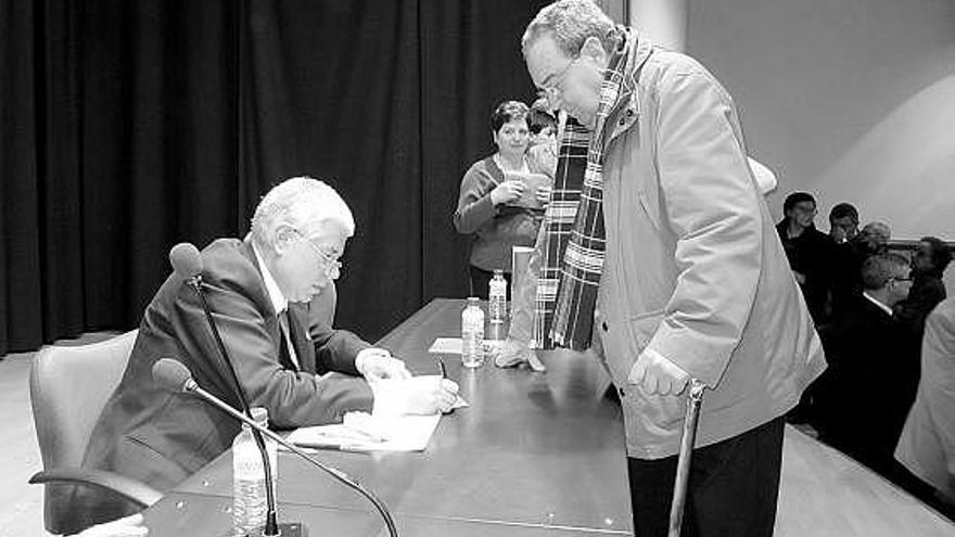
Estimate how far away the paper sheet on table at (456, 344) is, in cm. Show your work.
Edges: (430, 345), (501, 345)
Actual size parallel to the image plane ≈ 19.3 cm
Size in pixels = 501 − 430 = 71 px
Focal length ≈ 1010 px
Depth = focal length × actual size ÷ size in pixels = 1010 × 19.3 ÷ 71 = 274.5 cm
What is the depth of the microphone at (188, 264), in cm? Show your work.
Edges: (186, 242), (186, 281)
Actual size parallel to the image plane ≈ 5.2 cm
Size in pixels = 281 − 242 = 39 px
Depth = focal length × actual size ÷ size in pixels = 1010 × 5.2 ÷ 39 = 134.7 cm
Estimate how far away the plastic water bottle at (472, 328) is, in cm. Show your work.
Edges: (472, 297), (472, 368)
Actual size parallel to the image plane ≈ 17.6 cm
Size in pixels = 368 − 297 = 71 px
Depth = focal length × actual size ÷ size in pixels = 1010 × 17.6 ÷ 71 = 250.4 cm
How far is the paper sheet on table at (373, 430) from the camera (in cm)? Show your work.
Edges: (290, 433), (433, 433)
Actual size parallel to the image plane ≈ 26.0 cm
Size in pixels = 433 − 290 = 143 px
Depth = focal length × actual size ÷ size in pixels = 1010 × 26.0 ÷ 143 = 183.6 cm
